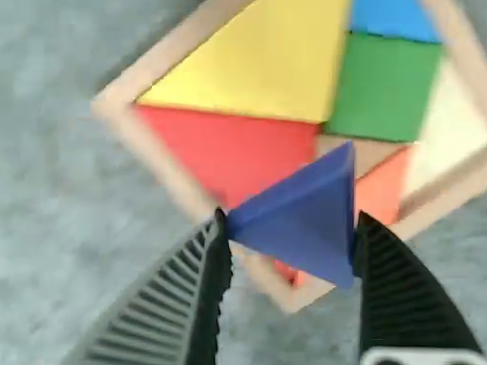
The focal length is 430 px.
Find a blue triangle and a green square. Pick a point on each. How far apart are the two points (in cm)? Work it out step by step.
Blue triangle: pixel (388, 10), depth ≈ 15.5 cm
Green square: pixel (385, 81), depth ≈ 16.4 cm
Gap across the image ≈ 2.3 cm
Depth gap = 16.4 - 15.5 = 0.9 cm
Total distance = sqrt(gap across the image^2 + depth gap^2) = sqrt(2.3^2 + 0.9^2) = 2.5 cm
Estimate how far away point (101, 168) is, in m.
0.179
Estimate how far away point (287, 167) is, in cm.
17.4
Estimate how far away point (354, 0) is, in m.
0.154
